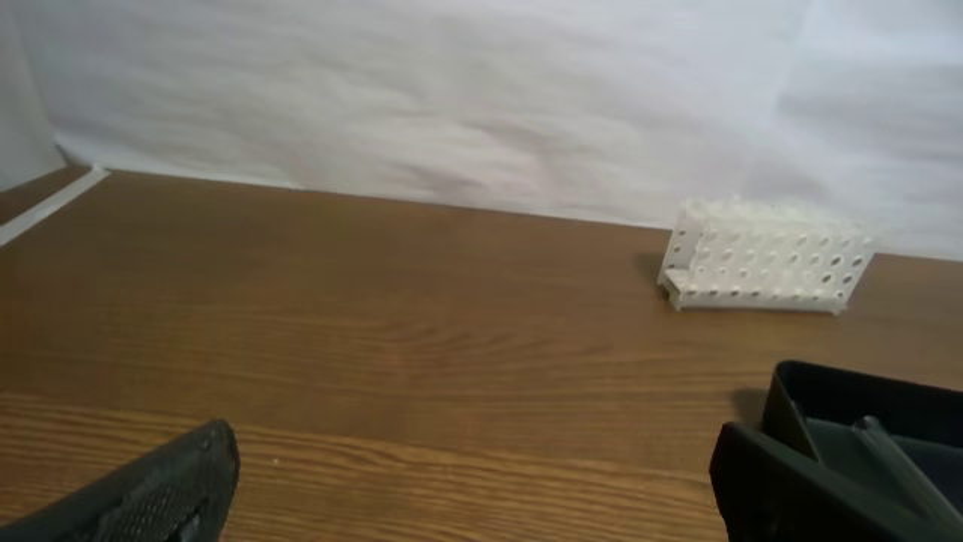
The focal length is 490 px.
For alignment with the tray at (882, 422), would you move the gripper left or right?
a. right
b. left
a. right
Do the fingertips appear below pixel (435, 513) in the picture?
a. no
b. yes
a. no
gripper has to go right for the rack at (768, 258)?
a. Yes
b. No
a. Yes
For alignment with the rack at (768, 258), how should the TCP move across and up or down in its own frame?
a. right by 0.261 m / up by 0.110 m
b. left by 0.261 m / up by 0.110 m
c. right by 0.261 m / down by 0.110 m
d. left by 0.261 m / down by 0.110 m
c. right by 0.261 m / down by 0.110 m
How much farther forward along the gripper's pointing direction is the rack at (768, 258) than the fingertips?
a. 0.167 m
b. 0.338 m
b. 0.338 m
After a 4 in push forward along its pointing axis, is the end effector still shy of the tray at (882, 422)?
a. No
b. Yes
b. Yes
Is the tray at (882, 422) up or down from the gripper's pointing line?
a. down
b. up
a. down
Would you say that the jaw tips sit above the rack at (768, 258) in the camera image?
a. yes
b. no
b. no
